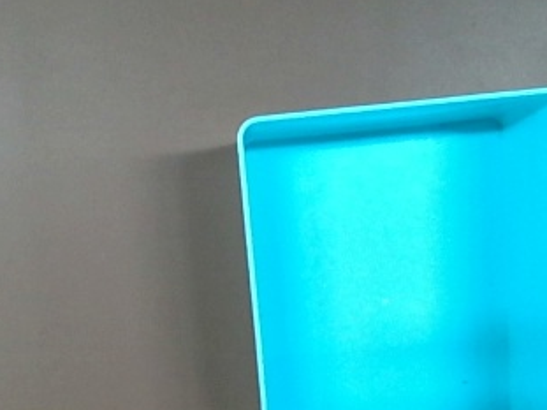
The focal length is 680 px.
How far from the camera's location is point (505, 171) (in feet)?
2.013

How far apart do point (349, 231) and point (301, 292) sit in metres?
0.067

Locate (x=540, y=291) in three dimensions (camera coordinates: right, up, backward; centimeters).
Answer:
(21.3, -7.1, -56.9)

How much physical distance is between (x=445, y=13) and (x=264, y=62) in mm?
156

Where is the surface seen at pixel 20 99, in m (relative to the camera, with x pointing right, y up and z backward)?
(-0.213, 0.089, -0.565)

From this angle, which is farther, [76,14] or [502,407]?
[502,407]

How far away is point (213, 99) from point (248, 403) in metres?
0.266

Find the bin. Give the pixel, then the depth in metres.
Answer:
(417, 289), 0.609 metres

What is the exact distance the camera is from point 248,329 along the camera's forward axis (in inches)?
23.31

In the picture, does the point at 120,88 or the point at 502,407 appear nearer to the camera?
the point at 120,88

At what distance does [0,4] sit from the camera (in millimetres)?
562

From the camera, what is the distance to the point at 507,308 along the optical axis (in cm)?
61.8

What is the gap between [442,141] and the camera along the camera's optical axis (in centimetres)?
60.9

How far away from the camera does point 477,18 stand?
0.612 metres

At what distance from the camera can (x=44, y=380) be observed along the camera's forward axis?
57.0cm

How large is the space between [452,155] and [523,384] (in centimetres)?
20.6

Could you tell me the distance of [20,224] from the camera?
566mm
